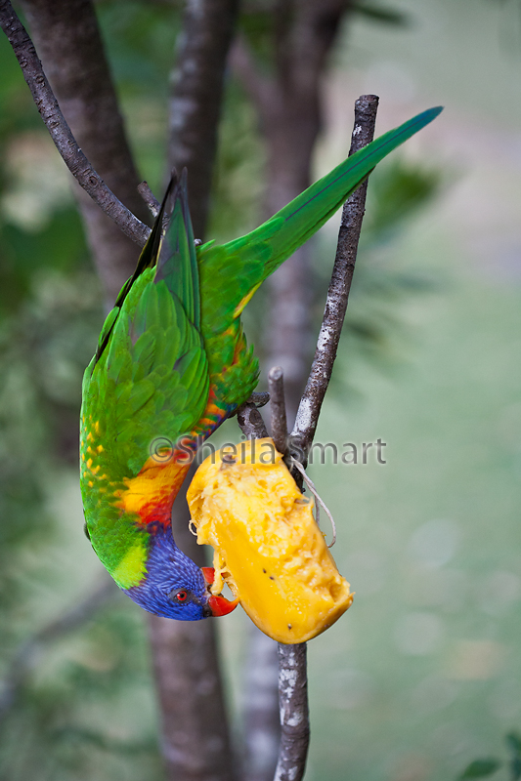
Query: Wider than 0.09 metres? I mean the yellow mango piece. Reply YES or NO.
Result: NO
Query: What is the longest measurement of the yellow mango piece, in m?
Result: 0.083 metres
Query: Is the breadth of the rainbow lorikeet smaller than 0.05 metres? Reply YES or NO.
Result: NO
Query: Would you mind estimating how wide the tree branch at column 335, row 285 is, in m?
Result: 0.009 metres
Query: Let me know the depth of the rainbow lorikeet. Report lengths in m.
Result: 0.426 metres
